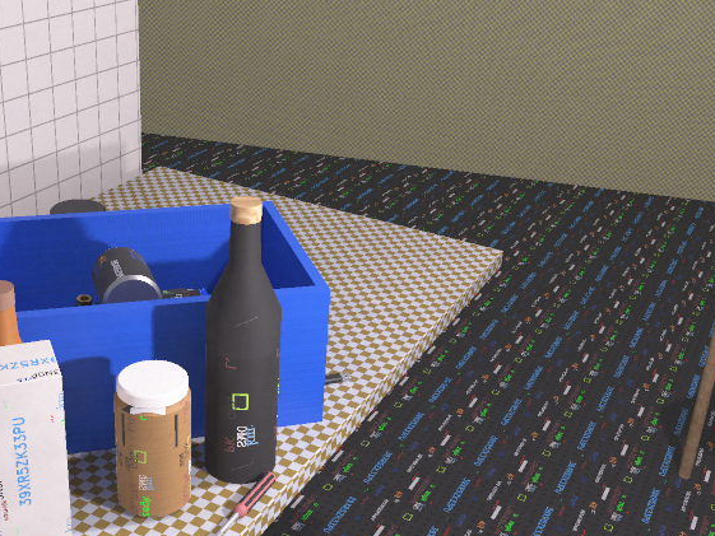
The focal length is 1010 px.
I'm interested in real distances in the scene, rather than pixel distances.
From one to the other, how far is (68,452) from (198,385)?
0.155 metres

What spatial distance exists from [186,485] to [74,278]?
37.6cm

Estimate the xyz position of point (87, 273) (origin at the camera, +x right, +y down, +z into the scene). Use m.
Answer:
(-0.339, 0.006, 1.253)

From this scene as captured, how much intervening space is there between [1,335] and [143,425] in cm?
15.4

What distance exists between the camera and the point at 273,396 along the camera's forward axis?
102.4 cm

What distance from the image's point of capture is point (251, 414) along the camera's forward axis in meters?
1.011

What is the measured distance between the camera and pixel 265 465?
41.41 inches

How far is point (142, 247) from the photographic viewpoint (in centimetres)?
126.2

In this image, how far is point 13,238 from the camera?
47.38 inches

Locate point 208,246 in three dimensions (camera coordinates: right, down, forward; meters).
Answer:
(-0.192, -0.028, 1.291)

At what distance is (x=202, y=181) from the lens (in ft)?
5.985

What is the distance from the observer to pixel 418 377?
2698 mm

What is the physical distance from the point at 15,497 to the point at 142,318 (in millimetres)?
237

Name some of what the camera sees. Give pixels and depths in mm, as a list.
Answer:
- jar [153,438]: 942 mm
- screwdriver [247,500]: 1002 mm
- bottle [242,357]: 980 mm

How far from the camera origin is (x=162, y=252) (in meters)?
1.274
